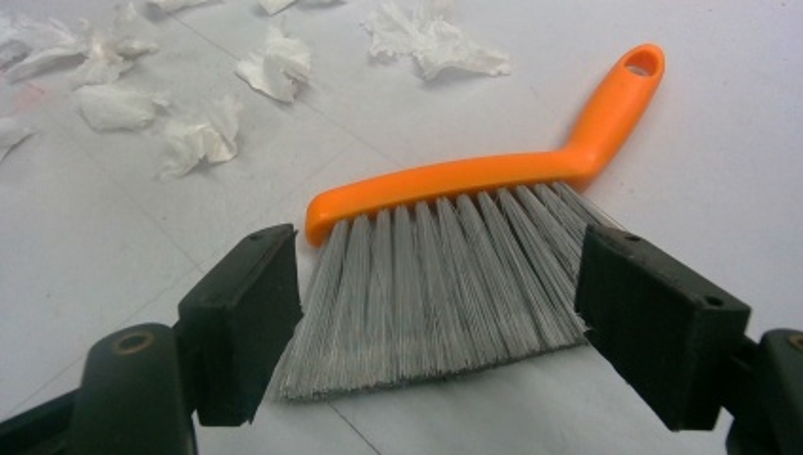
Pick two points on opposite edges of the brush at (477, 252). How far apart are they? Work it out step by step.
Actual span: about 7.7 cm
Opposite edges: (437, 165), (527, 357)
Span in the image = sqrt((527 - 437)^2 + (357 - 165)^2) = 212 px
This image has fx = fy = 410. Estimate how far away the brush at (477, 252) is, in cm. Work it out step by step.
Distance = focal length * actual span / span in the image = 410 * 7.7 / 212 = 14.9 cm
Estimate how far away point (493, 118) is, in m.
0.205
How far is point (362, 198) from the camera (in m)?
0.156
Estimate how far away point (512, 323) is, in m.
0.133
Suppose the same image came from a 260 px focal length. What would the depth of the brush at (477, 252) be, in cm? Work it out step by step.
Distance = focal length * actual span / span in the image = 260 * 7.7 / 212 = 9.4 cm
